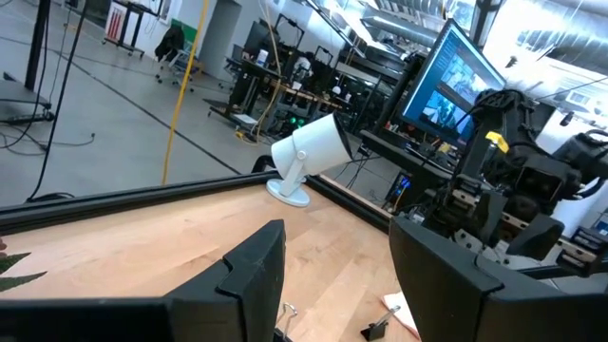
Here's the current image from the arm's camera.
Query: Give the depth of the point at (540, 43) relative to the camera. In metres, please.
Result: I'd say 3.802 m.
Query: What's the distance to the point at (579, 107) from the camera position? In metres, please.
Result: Close to 4.068 m.
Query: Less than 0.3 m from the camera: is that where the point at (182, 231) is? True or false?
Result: false
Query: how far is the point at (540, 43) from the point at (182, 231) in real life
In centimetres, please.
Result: 489.7 cm
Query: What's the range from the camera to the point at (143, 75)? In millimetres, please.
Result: Maybe 4977 mm.
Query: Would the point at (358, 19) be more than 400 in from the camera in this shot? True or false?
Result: false
